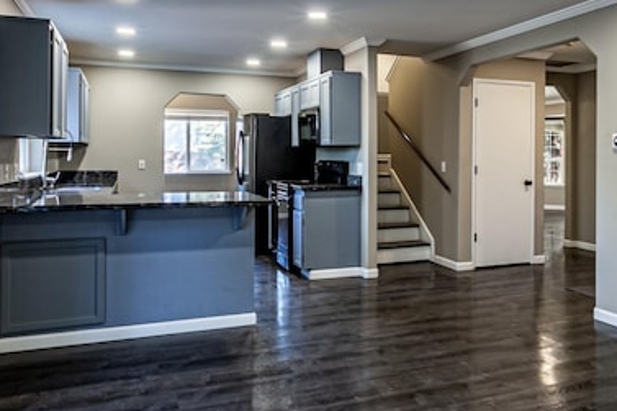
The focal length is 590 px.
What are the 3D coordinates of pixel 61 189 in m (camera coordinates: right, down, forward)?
(-2.61, -0.18, 6.65)

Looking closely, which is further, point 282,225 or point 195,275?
point 282,225

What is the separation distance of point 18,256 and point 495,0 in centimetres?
376

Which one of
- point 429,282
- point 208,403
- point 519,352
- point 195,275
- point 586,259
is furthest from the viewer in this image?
point 586,259

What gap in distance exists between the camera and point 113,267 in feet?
13.8

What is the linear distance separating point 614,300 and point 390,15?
292 cm

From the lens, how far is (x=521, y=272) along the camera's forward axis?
6.25 meters

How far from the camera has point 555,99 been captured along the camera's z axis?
36.4ft

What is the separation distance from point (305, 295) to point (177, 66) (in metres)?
4.18

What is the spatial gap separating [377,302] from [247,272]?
1.26 m

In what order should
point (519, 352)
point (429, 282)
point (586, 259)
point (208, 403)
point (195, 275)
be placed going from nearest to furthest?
1. point (208, 403)
2. point (519, 352)
3. point (195, 275)
4. point (429, 282)
5. point (586, 259)

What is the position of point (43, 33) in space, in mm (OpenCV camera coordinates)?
(-1627, -1069, 3852)

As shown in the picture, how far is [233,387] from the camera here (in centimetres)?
329

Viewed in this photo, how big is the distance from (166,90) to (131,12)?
3.11 m

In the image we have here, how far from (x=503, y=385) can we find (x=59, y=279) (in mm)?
2878

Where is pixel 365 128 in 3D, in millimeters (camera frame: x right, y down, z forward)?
(609, -804, 6115)

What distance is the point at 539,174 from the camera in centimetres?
678

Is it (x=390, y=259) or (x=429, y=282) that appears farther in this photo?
(x=390, y=259)

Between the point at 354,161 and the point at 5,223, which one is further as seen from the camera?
the point at 354,161

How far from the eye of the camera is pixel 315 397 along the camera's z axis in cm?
312

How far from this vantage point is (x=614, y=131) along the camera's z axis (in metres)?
4.12

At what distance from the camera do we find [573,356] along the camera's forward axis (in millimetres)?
3583

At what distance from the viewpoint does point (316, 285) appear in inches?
229
